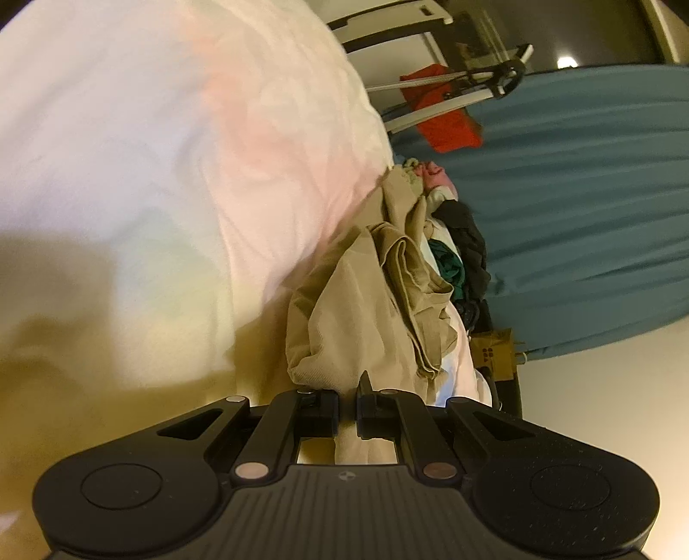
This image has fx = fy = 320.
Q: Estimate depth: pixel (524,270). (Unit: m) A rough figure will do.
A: 1.51 metres.
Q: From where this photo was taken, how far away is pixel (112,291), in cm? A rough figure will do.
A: 10 centimetres.
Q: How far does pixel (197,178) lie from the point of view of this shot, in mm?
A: 155 millimetres.
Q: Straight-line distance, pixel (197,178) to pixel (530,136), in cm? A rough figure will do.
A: 151 centimetres.
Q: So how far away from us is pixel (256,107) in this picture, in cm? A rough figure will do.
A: 21 centimetres.
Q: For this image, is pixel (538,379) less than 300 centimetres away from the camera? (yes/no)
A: Yes.
